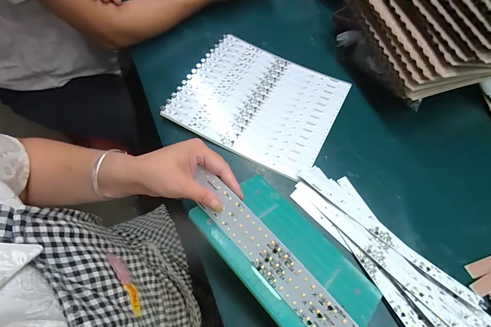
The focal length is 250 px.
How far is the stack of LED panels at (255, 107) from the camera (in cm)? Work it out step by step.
Edges: (190, 71), (328, 135)
Real size ≈ 28.9 cm
Size in pixels = sqrt((328 - 190)^2 + (135 - 71)^2) = 152 px
Depth = focal length * real size / size in pixels = 250 * 28.9 / 152 = 47.5 cm
